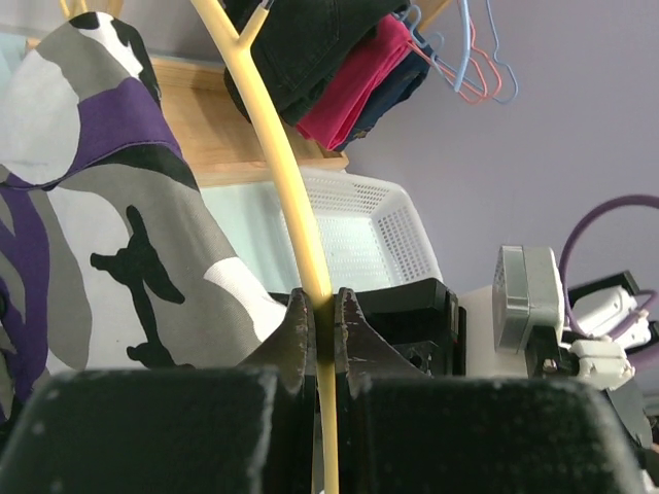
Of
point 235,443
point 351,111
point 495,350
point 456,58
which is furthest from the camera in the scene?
point 456,58

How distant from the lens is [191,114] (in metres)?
0.77

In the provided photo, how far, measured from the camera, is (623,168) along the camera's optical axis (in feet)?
2.25

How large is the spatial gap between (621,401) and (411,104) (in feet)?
2.63

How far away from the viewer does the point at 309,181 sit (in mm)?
771

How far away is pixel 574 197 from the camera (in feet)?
2.44

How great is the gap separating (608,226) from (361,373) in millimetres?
817

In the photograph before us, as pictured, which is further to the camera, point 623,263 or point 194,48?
point 194,48

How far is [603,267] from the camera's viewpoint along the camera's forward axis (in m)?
0.74

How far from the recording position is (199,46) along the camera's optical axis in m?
0.85

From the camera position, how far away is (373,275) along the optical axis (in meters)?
0.90

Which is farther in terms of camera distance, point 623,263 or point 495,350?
point 623,263

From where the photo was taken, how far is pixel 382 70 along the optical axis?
2.105 ft

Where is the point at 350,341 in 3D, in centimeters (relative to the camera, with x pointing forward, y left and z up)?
(9.4, -0.4, -2.1)

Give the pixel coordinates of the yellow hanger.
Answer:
(276, 154)

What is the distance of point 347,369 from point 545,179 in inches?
32.08

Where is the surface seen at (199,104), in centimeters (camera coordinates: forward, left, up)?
(79.2, 26.5, 28.9)

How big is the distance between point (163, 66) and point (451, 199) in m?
0.64
